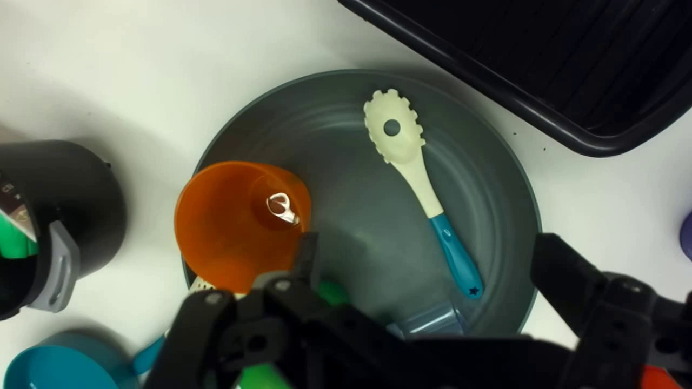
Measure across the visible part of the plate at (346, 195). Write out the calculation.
Real size ≈ 22.4 cm
Opposite edges: (273, 88), (532, 306)
Size in pixels = √((532 - 273)² + (306 - 88)²) = 339 px
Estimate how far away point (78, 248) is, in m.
0.252
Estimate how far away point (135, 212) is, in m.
0.326
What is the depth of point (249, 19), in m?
0.287
